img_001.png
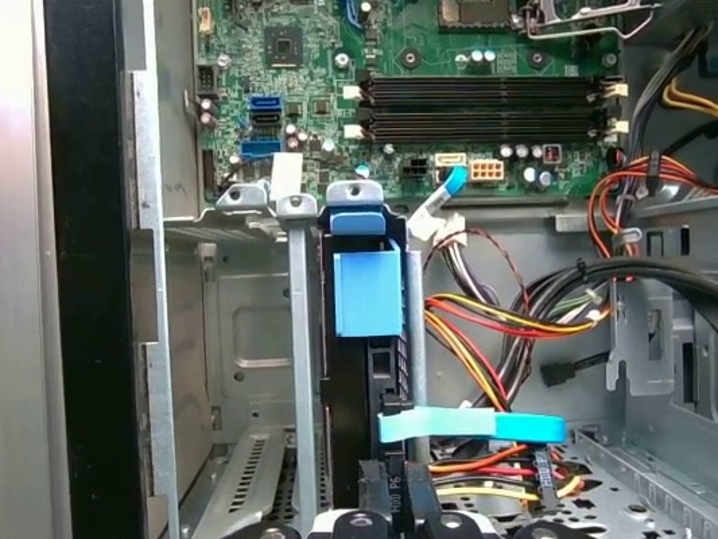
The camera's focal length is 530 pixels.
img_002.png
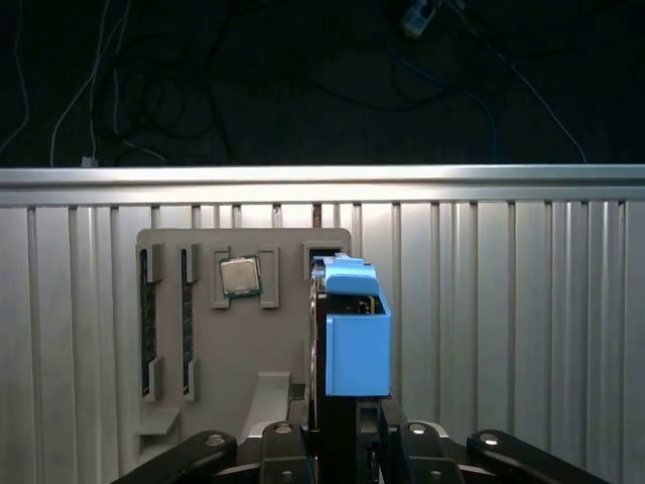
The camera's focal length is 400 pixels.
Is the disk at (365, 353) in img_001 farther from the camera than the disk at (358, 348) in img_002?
Yep.
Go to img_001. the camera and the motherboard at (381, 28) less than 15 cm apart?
Nope.
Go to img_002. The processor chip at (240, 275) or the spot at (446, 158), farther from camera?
The spot at (446, 158).
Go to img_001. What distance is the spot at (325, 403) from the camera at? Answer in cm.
Around 16.9 cm.
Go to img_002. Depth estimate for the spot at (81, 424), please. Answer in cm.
Around 39.4 cm.
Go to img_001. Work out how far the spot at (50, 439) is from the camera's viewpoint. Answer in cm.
Around 31.5 cm.
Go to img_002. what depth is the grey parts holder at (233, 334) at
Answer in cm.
Around 39.1 cm.
